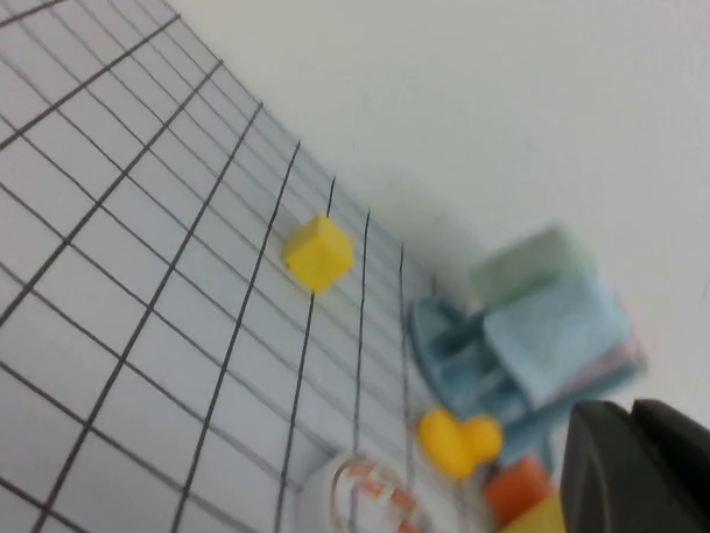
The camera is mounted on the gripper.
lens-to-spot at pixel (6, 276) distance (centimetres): 28.2
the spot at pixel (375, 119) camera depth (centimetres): 63.9
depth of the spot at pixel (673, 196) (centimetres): 67.8
